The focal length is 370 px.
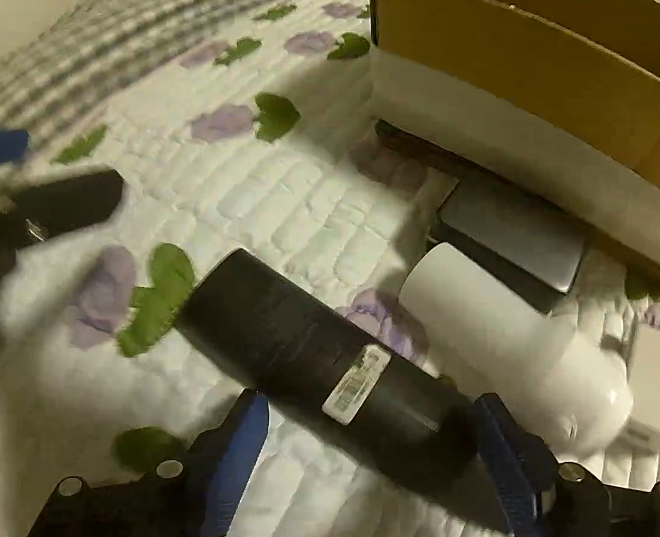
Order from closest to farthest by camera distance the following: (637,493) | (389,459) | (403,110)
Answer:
(637,493), (389,459), (403,110)

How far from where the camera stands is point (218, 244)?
0.152 metres

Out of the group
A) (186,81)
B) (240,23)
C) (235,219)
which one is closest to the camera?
(235,219)

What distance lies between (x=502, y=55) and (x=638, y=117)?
6.0 cm

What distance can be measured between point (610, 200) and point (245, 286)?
164 millimetres

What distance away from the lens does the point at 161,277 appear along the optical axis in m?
0.143

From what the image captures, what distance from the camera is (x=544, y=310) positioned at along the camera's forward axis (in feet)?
0.447

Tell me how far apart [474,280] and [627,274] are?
11.5 cm

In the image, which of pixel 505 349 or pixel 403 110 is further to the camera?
pixel 403 110

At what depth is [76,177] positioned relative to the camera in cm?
8.7

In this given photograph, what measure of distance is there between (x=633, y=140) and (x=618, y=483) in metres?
0.143

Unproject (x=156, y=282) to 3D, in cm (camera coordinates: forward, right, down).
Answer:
(14.2, -7.3, 0.5)

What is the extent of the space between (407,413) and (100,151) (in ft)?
0.713

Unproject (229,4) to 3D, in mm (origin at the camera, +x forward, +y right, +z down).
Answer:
(281, -105, -256)

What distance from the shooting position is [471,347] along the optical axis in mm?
120

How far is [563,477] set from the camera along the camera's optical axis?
0.206 feet

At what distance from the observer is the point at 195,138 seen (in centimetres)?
18.7

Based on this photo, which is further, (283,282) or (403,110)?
(403,110)

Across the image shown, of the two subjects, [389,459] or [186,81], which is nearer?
[389,459]

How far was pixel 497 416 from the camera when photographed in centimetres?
9.1

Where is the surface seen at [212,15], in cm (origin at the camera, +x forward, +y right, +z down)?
(26.8, -11.3, -23.1)

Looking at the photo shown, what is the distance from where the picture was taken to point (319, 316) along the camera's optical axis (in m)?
0.127

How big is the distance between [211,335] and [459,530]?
11.3cm
